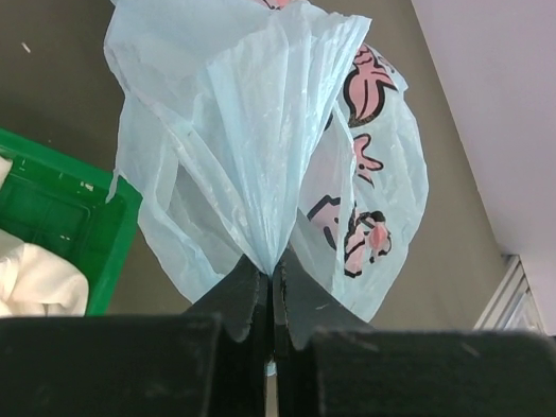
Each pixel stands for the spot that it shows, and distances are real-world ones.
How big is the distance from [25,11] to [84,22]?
0.042 m

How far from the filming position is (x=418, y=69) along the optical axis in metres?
0.633

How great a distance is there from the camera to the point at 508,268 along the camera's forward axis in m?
0.780

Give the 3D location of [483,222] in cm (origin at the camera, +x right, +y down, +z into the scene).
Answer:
(36.0, 2.4, 73.2)

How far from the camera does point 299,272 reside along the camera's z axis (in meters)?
0.108

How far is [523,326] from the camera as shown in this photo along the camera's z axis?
2.602 feet

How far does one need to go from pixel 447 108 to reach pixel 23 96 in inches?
24.03

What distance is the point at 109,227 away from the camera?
0.955 ft

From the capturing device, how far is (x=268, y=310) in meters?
0.090

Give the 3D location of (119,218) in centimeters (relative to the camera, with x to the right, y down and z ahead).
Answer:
(-11.1, 0.7, 28.6)

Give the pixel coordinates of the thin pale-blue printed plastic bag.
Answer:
(243,118)

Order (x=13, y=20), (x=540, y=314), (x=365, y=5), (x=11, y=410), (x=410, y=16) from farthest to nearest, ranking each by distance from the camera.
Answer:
1. (x=540, y=314)
2. (x=410, y=16)
3. (x=365, y=5)
4. (x=13, y=20)
5. (x=11, y=410)

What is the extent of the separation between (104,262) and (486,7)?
0.636 meters

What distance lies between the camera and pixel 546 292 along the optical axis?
0.793 metres

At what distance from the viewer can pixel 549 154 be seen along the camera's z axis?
0.657 meters

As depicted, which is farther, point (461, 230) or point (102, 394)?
point (461, 230)

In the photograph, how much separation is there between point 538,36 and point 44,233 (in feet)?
2.195

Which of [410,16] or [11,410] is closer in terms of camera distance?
[11,410]
